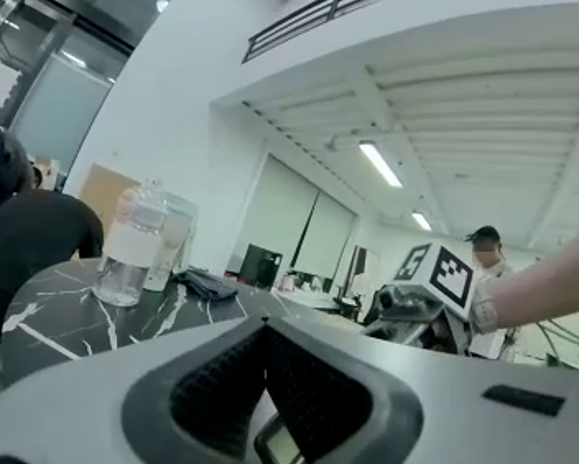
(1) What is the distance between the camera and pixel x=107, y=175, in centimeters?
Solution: Looks like 225.4 centimeters.
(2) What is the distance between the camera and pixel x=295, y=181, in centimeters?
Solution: Looks like 449.2 centimeters.
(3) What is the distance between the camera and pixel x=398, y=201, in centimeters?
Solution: Looks like 512.8 centimeters.
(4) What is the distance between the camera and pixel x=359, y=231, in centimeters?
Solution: Looks like 581.5 centimeters.
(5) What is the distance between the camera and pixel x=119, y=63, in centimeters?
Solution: Looks like 217.2 centimeters.
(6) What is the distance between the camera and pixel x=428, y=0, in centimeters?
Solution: Looks like 114.0 centimeters.
